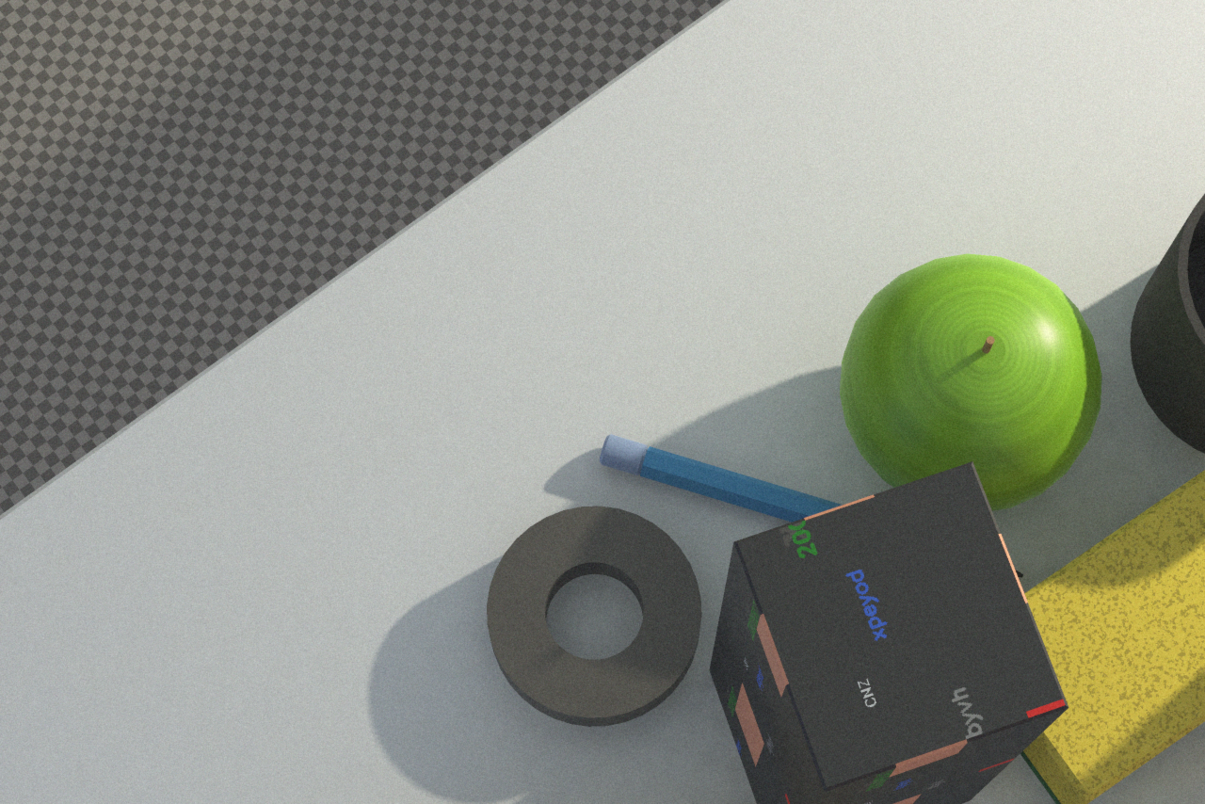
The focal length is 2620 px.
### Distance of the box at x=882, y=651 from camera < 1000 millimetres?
Yes.

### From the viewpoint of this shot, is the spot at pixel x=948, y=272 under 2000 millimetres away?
Yes.

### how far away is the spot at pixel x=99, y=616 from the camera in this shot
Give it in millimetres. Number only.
865

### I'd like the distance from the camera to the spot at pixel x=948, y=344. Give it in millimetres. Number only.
809

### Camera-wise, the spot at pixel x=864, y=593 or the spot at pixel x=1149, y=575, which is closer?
spot at pixel x=864, y=593

